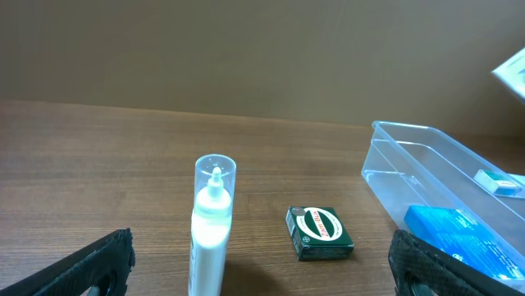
Input: If I pad the canvas so the container at 422,168 ends up centred, which side needs no padding, right or left?
Output: left
Input: Is the part of the container at 422,168 lost if only the right half of the frame is kept?
Output: no
